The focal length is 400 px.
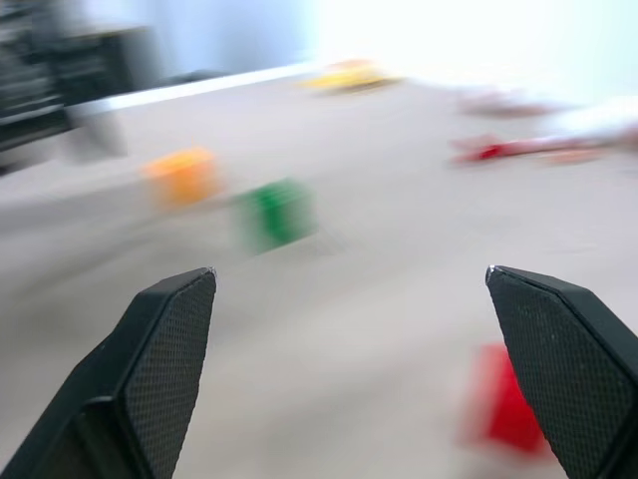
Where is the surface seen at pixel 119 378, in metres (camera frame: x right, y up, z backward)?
(-0.029, -0.021, -0.058)

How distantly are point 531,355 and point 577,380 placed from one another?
1.4 centimetres

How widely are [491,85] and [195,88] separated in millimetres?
603

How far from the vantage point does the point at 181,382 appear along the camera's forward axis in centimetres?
7.6

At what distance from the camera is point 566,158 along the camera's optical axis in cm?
40.7

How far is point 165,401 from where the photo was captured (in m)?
0.068

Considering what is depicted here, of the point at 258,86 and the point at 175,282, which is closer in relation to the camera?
the point at 175,282

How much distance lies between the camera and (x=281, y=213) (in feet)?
0.988

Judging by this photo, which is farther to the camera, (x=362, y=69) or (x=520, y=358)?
(x=362, y=69)

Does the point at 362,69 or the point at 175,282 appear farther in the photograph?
the point at 362,69

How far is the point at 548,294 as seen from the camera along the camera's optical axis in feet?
0.250

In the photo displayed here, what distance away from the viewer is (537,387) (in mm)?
79

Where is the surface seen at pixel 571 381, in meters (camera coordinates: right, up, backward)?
(0.046, -0.025, -0.069)

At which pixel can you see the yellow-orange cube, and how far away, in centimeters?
[181, 173], 36.3 centimeters

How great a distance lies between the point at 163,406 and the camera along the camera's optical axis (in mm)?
68

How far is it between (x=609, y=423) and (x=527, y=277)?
0.103 ft

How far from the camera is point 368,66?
83.7 cm
